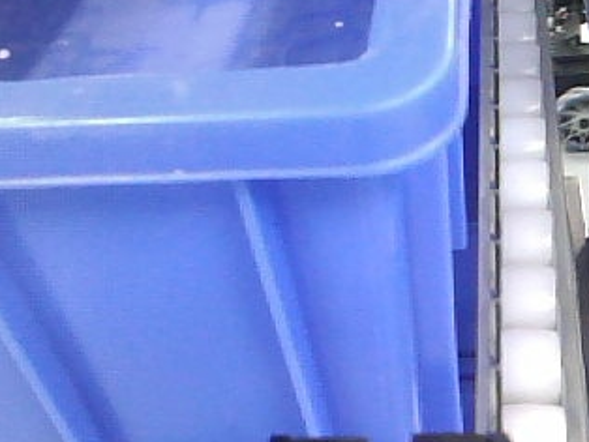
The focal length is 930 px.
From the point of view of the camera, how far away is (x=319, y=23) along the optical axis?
556 mm

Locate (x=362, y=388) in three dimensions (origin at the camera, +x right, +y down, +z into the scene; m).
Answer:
(0.018, 0.043, 0.236)

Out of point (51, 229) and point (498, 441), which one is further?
point (51, 229)

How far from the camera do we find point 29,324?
232 mm

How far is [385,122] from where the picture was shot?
0.167 meters

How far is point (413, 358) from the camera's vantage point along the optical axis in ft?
0.793

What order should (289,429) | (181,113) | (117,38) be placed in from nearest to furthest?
(181,113), (289,429), (117,38)

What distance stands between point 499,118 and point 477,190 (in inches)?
1.96

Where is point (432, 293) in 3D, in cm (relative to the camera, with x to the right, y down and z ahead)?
(3.5, 1.8, 23.2)

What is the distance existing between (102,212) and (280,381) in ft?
0.217

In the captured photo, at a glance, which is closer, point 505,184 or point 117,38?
point 505,184

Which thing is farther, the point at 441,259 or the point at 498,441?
the point at 441,259

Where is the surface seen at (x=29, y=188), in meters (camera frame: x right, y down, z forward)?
(-0.051, -0.006, 0.186)

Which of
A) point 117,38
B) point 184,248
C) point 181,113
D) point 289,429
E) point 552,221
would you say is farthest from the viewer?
point 117,38

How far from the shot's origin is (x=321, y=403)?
0.242 metres

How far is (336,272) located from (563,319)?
17.7 cm

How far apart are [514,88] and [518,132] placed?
4.3cm

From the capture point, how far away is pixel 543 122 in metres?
0.458

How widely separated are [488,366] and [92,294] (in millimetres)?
163

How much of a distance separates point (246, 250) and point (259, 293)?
0.014 meters

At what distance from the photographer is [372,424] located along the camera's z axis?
9.61 inches

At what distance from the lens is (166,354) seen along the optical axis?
0.238 meters

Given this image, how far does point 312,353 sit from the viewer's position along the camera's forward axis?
231mm
